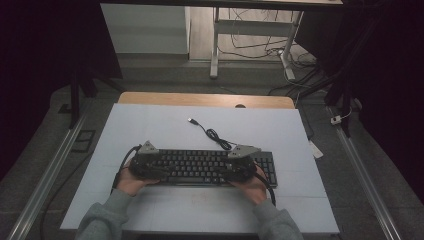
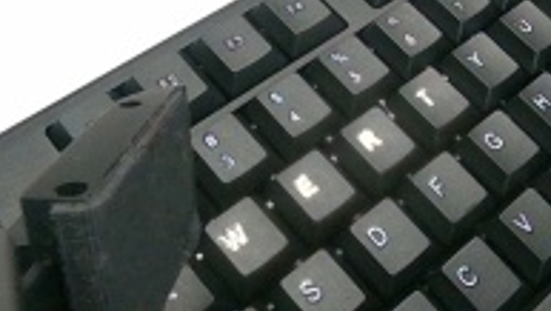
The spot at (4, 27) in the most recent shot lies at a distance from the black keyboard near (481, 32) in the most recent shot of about 13 centimeters.
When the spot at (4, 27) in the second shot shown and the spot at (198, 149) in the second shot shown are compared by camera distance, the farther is the spot at (4, 27) in the second shot shown.
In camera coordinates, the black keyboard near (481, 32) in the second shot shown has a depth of 16 centimeters.
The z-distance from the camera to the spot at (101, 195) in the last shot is 8 centimeters.
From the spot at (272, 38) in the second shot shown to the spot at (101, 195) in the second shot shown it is 9 centimeters.
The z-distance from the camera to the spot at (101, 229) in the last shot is 8 centimeters.
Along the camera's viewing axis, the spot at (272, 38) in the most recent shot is 16 centimeters out.
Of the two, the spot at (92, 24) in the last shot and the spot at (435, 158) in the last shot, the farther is the spot at (92, 24) in the last shot.
